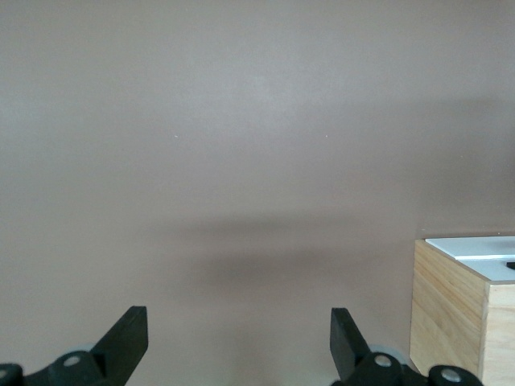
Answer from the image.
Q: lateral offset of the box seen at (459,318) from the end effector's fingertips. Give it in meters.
right: 0.303 m
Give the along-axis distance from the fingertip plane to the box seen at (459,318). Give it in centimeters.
roughly 27.9 cm
